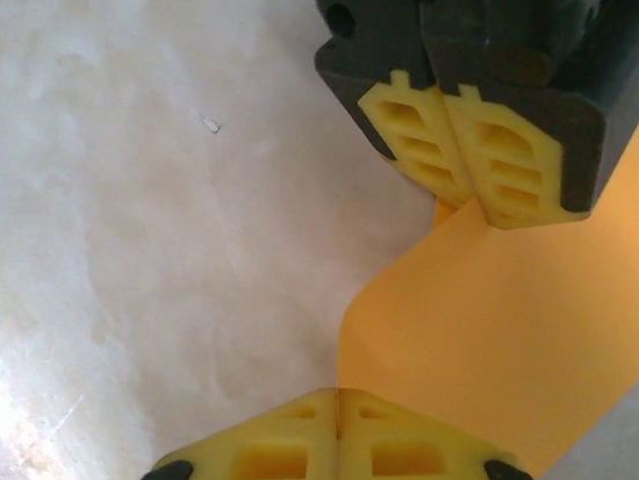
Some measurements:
Q: What's the depth to pixel <425, 349>? (Unit: m) Digits only.
A: 0.136
Q: How much distance separates the camera from the table near <101, 190>? (Unit: m) Digits only.
A: 0.128
Q: So how far is pixel <425, 349> from the table near <101, 190>? (Unit: m) Digits only.
A: 0.104
Q: is pixel <310, 61> closer than 0.08 meters to the camera
Write 1 for yes and 0 for no.
A: 0
Q: Is pixel <207, 477> set back farther from the camera than pixel <241, 181>? Write 1 for yes and 0 for no.
A: 0
Q: I want to know how far pixel <462, 381> is from the camera. (Unit: m) Digits only.
A: 0.138
Q: Quick one: depth of pixel <151, 166>? (Unit: m) Digits only.
A: 0.132
